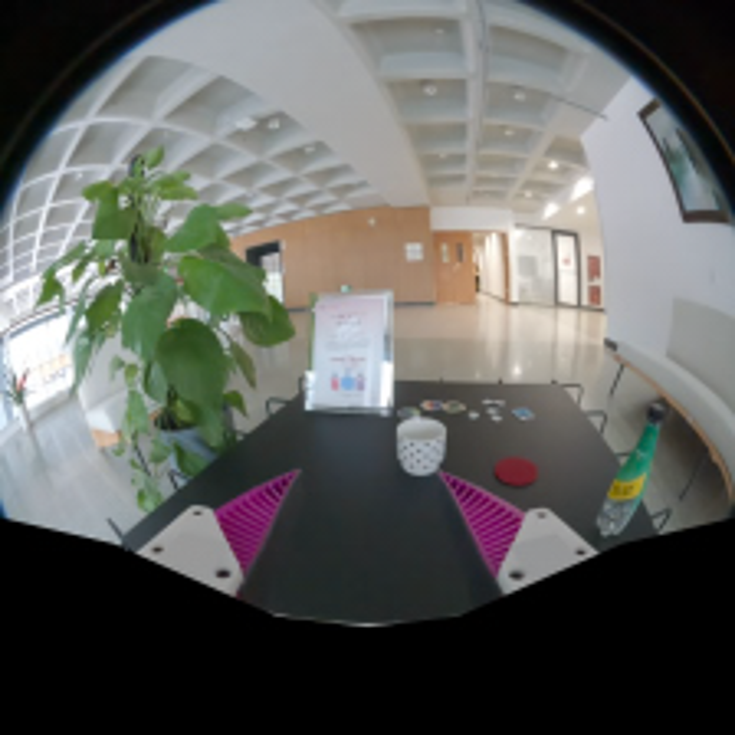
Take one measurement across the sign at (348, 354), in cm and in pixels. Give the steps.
Physical size ≈ 22.1 cm
Opposite edges: (313, 354), (392, 354)
Size in pixels = 392 − 313 = 79 px
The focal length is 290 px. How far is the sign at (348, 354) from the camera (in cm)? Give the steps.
Depth = focal length × physical size / size in pixels = 290 × 22.1 / 79 = 81.1 cm
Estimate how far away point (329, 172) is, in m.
4.809
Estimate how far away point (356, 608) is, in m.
0.240
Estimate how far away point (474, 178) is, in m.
4.780
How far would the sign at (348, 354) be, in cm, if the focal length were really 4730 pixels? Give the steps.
Depth = focal length × physical size / size in pixels = 4730 × 22.1 / 79 = 1323.2 cm
